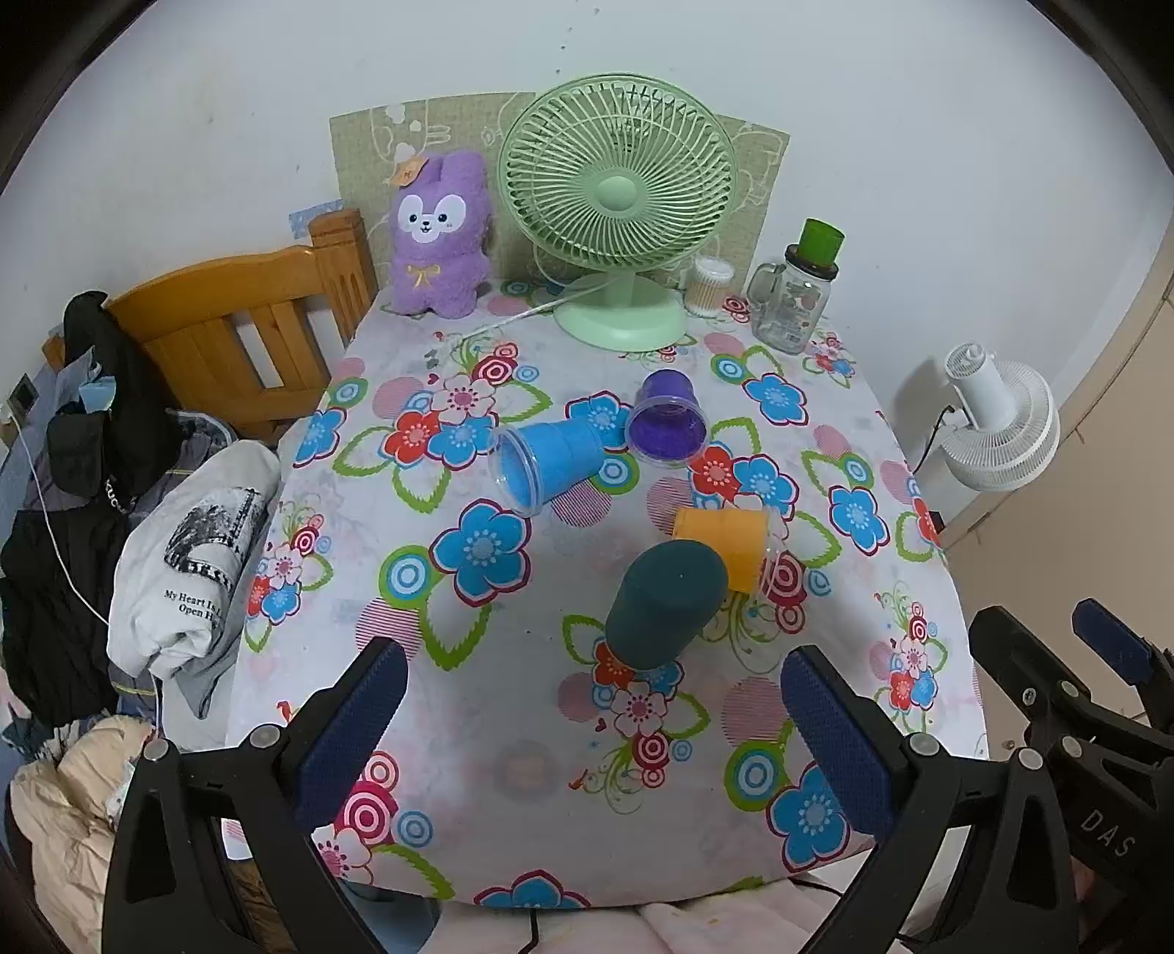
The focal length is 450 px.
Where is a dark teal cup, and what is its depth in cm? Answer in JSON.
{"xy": [665, 606], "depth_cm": 24.4}
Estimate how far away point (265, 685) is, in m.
0.281
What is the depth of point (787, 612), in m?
0.360
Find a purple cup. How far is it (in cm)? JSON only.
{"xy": [666, 419], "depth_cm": 43.8}
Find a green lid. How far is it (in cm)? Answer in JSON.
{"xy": [821, 244], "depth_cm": 42.6}
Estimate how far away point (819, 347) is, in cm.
58.4
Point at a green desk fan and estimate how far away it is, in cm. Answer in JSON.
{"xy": [617, 206], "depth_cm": 33.2}
